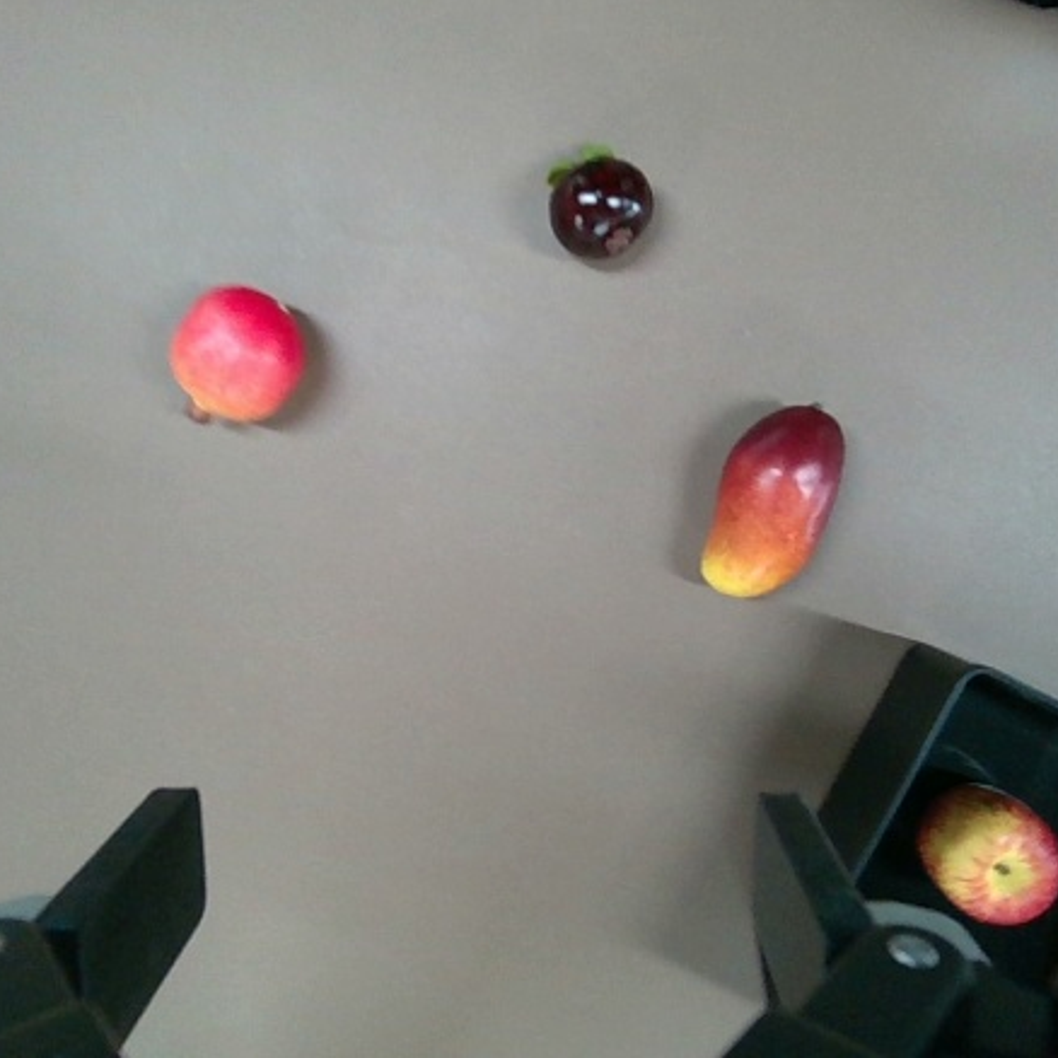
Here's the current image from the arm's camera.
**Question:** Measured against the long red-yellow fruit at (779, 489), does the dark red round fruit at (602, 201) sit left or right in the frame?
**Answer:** Left.

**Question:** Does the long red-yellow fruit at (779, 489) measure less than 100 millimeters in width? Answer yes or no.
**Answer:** Yes.

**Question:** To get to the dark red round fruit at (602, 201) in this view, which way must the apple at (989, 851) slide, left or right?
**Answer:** Left.

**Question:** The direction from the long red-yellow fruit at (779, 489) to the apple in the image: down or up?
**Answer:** Down.

